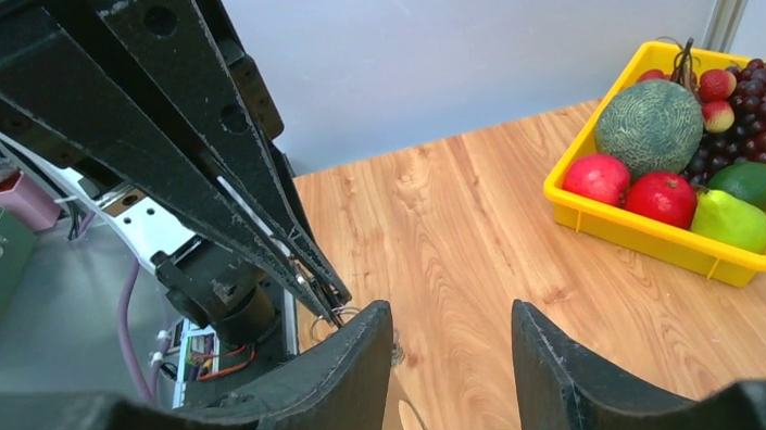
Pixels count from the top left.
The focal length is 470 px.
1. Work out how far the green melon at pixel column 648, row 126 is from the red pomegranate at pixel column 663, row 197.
roughly 3.3 inches
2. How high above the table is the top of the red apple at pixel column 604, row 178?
roughly 3.0 inches
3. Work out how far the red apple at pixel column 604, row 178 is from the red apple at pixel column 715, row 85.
roughly 7.3 inches
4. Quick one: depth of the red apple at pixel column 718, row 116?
roughly 21.2 inches
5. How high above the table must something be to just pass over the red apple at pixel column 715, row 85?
roughly 4.6 inches
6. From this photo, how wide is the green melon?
roughly 4.5 inches
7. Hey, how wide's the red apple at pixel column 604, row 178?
roughly 2.6 inches
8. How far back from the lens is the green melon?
roughly 20.3 inches
